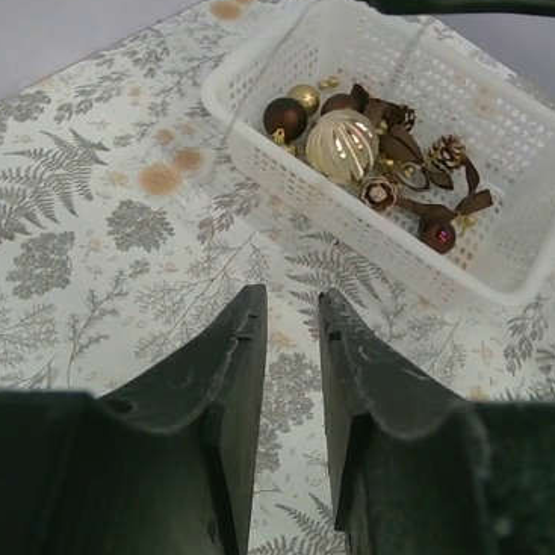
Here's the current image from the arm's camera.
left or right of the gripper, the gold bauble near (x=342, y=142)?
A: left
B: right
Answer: B
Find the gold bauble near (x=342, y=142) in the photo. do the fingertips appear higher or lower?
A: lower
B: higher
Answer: A
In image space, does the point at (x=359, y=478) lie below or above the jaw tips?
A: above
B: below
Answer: B
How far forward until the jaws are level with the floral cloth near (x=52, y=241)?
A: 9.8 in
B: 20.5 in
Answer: A
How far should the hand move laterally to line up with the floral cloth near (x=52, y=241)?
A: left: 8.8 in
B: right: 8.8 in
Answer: A
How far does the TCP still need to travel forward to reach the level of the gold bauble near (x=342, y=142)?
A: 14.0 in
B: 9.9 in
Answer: A
